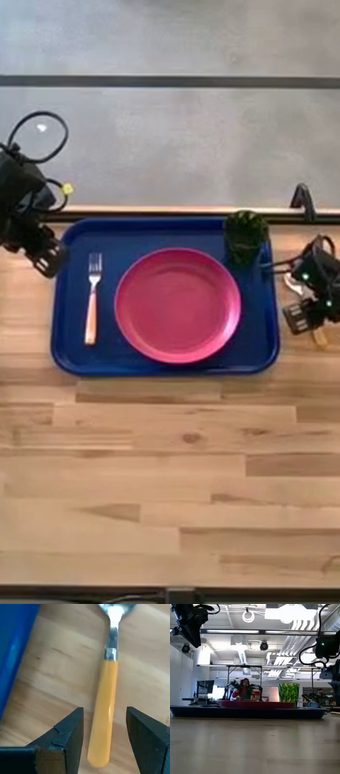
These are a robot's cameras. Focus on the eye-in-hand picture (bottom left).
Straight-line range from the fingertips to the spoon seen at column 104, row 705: 2.8 cm.
